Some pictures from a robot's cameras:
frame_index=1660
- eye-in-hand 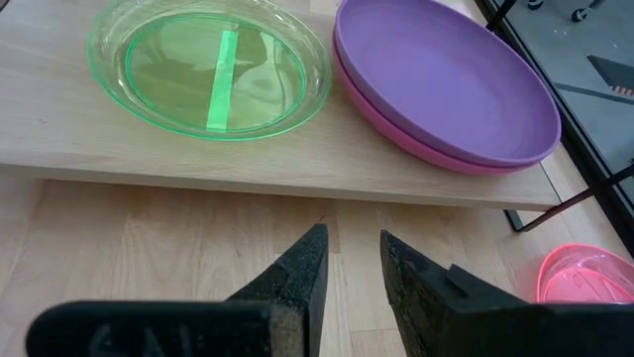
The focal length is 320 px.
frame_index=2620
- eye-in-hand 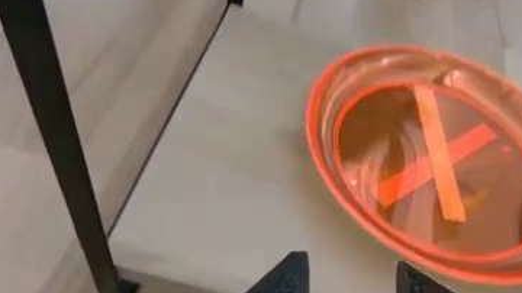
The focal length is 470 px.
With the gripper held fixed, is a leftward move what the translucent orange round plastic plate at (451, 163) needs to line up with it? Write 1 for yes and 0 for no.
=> 1
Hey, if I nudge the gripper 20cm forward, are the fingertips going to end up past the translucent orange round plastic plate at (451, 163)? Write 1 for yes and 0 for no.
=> 1
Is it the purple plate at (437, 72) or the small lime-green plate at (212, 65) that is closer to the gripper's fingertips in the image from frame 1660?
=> the small lime-green plate
